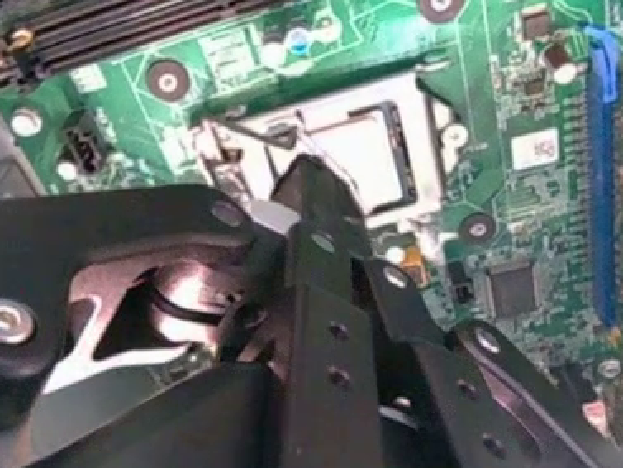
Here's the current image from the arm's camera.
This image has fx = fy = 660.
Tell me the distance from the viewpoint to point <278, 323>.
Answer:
~97 mm.
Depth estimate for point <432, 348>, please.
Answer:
~102 mm.
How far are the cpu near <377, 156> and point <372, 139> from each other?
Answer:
~6 mm.
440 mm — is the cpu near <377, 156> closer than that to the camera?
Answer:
Yes.
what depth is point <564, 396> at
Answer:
~113 mm.
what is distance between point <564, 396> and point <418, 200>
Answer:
~97 mm.
